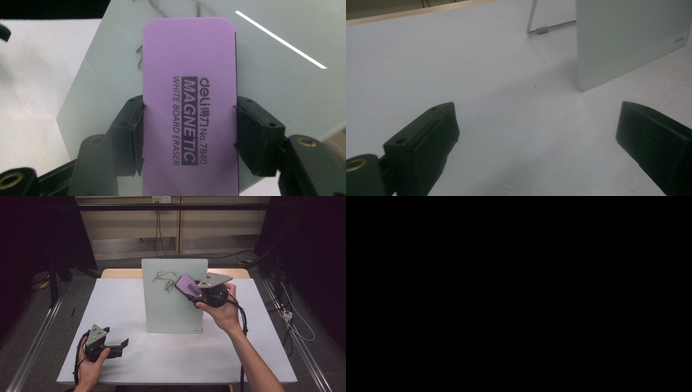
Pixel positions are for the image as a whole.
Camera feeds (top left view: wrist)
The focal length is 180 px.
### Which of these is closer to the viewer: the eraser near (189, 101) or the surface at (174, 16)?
the eraser near (189, 101)

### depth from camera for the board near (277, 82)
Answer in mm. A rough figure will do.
around 104 mm

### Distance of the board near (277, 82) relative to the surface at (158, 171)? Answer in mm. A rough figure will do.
around 84 mm

